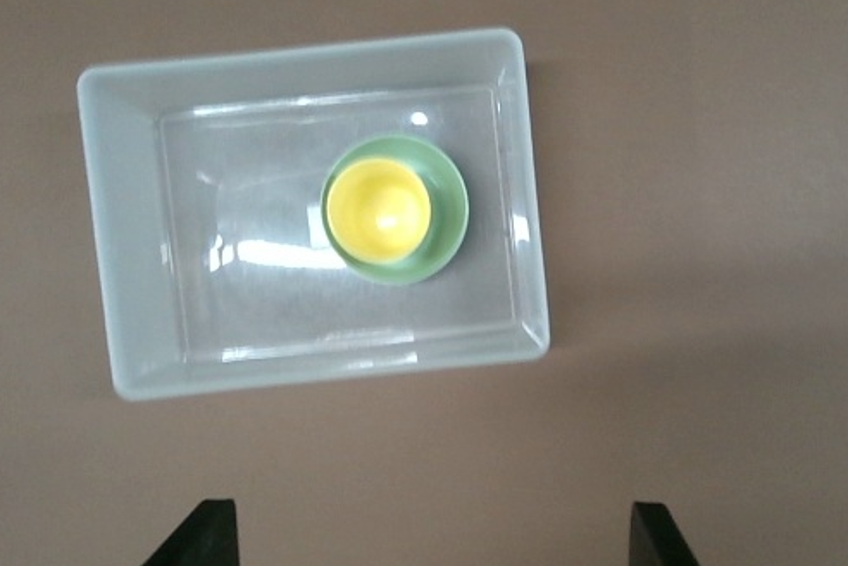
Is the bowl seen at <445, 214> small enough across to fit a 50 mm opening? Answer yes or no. no
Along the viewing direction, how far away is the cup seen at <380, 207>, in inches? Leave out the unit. 19.7
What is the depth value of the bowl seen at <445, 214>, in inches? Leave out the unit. 21.0
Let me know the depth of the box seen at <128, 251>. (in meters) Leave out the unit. 0.511
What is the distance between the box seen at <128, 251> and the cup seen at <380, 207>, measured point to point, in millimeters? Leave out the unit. 198
